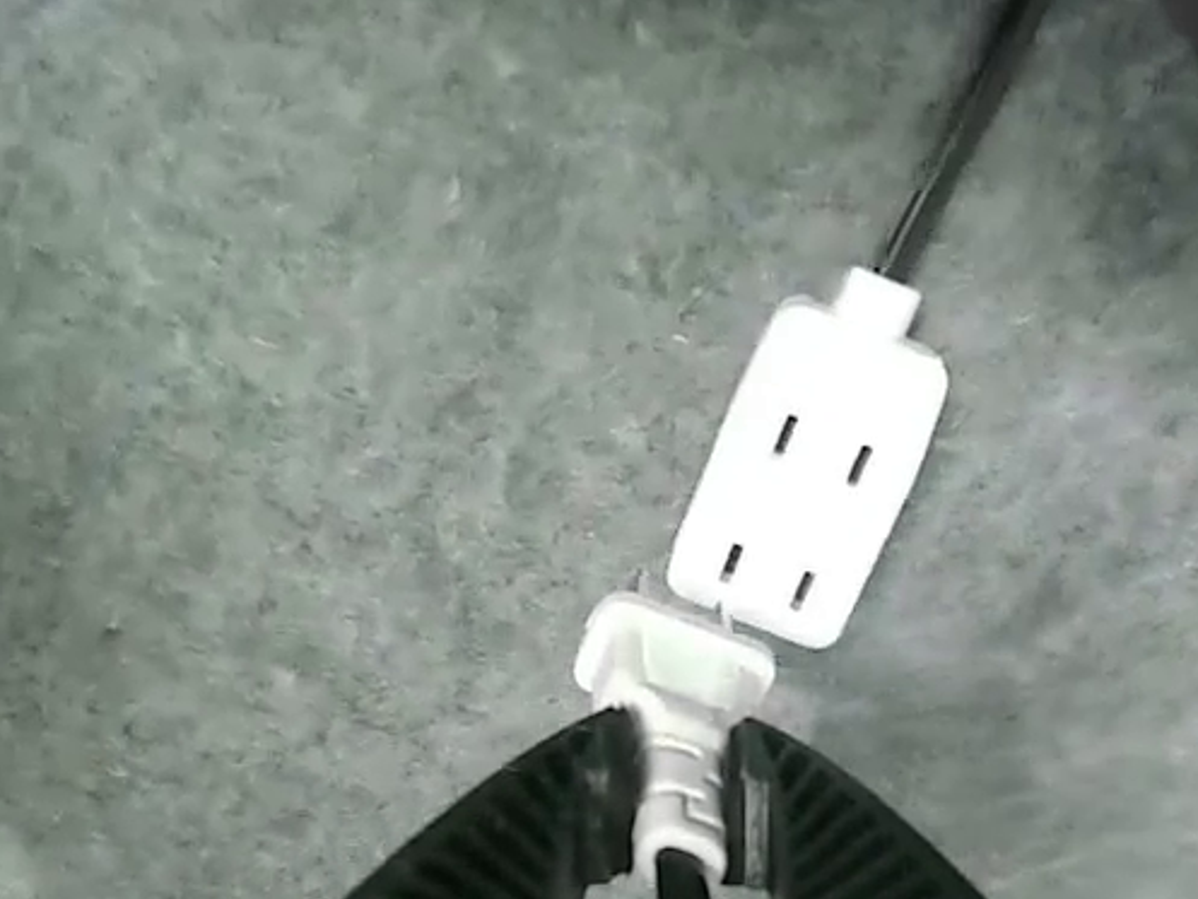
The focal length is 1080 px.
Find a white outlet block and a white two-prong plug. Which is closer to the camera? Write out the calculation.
White outlet block: pixel (811, 492), depth ~ 16.4 cm
White two-prong plug: pixel (666, 661), depth ~ 14.3 cm
Comparison: 14.3 < 16.4
Answer: white two-prong plug
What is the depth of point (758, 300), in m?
0.172
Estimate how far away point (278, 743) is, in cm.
21.8
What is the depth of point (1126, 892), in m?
0.226
